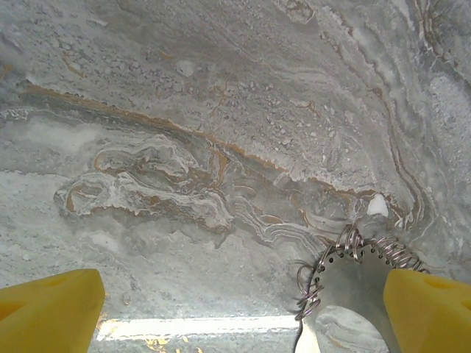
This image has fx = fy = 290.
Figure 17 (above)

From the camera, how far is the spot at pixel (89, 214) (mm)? 166
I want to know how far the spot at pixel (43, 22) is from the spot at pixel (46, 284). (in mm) 146
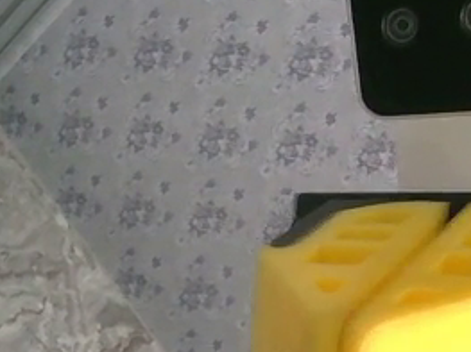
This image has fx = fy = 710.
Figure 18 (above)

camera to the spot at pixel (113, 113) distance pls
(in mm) 810
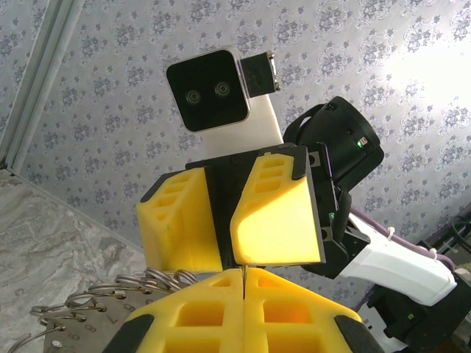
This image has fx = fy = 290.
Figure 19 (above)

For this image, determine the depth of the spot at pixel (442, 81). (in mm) 600
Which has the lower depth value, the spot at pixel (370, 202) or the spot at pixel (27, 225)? spot at pixel (27, 225)
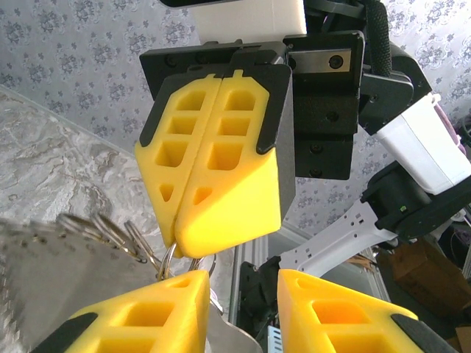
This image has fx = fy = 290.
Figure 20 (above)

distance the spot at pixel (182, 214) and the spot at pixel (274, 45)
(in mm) 81
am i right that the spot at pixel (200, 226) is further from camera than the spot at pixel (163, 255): nope
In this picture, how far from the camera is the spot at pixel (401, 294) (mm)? 2663
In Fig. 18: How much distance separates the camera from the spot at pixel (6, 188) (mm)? 720
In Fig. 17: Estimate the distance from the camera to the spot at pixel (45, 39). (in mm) 155
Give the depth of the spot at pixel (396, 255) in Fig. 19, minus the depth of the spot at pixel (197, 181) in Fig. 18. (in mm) -454
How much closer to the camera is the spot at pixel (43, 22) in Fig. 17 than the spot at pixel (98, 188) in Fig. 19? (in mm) 608
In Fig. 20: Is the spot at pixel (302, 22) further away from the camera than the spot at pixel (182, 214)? yep
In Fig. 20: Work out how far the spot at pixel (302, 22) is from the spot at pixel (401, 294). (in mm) 3159
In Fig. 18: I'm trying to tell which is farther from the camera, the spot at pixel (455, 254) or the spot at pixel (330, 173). spot at pixel (330, 173)
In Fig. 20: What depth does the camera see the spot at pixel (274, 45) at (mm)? 120
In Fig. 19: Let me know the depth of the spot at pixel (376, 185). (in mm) 693
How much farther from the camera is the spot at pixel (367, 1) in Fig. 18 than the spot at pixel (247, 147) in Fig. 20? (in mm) 70
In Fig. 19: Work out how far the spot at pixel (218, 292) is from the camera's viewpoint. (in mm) 74
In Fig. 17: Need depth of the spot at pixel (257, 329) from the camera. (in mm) 202
